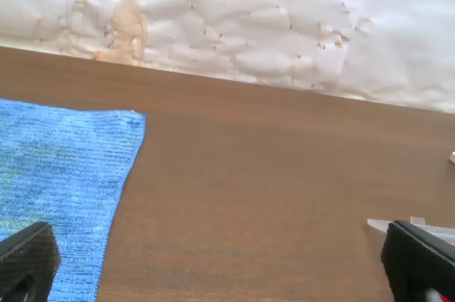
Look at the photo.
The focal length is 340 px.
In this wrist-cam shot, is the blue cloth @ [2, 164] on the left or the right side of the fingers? Left
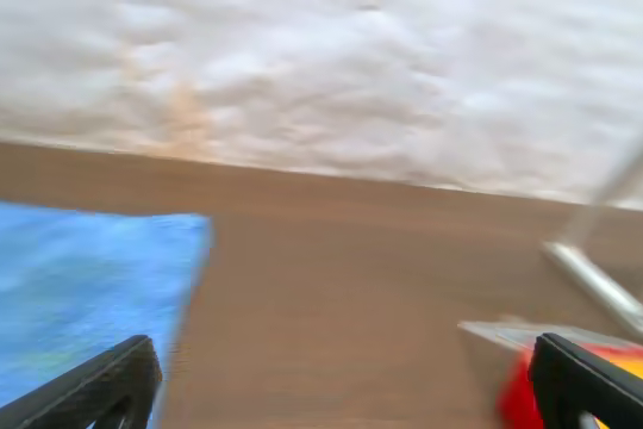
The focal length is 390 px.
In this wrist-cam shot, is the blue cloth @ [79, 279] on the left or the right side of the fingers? Left
